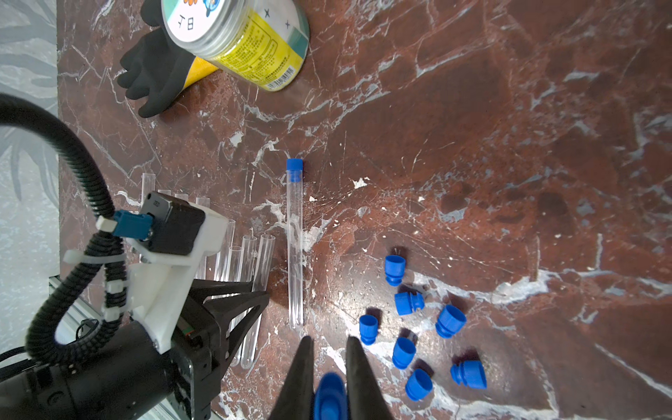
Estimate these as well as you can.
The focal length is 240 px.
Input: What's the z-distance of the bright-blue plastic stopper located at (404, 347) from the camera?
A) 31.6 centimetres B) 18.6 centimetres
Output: B) 18.6 centimetres
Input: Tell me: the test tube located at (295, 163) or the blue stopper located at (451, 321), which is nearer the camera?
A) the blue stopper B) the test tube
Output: A) the blue stopper
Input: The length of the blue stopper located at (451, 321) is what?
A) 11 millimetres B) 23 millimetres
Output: B) 23 millimetres
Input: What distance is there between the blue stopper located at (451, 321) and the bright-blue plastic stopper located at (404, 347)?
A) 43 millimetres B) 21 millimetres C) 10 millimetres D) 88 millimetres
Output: A) 43 millimetres
